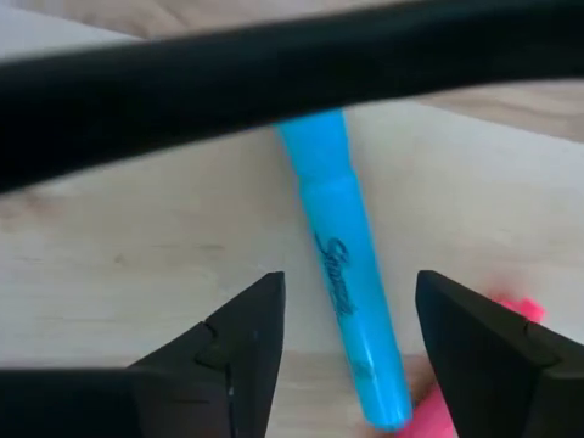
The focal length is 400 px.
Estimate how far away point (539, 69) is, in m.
0.12
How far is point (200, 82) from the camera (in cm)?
10.1
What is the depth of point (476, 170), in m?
0.13
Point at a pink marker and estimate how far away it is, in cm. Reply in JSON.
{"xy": [431, 420], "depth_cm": 14.8}
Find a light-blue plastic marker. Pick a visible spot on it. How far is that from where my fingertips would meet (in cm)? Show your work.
Where the fingertips would meet: pixel (355, 291), depth ≈ 11.0 cm
Light-blue plastic marker: pixel (314, 133), depth ≈ 10.3 cm
Forward = object depth − fingertip depth = 10.3 − 11.0 = -0.7 cm
Right of the fingertips ≈ -1.1 cm
Down from the fingertips ≈ -4.2 cm
Distance = √(forward² + right² + down²) = √((-0.7)² + (-1.1)² + (-4.2)²) = 4.4 cm
